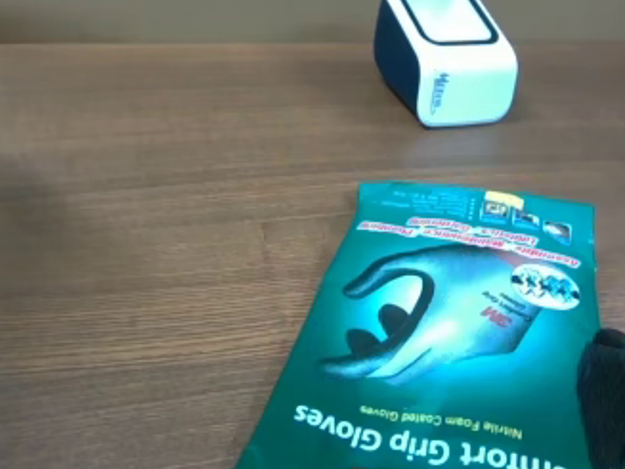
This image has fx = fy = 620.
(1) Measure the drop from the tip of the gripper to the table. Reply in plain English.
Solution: The fingertips are 164 mm off the table.
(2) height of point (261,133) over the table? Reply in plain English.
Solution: Measured up from the table, point (261,133) is at 0 mm.
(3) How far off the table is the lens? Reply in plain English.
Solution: The lens's height over the table is 244 mm.
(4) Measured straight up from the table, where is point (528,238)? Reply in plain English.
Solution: Relative to the table, the height of point (528,238) is 34 mm.
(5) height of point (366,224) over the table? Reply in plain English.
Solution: Point (366,224) is 20 mm above the table.
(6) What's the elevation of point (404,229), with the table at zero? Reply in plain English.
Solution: Point (404,229) is 24 mm above the table.
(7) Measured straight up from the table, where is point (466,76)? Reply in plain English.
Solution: Relative to the table, the height of point (466,76) is 46 mm.
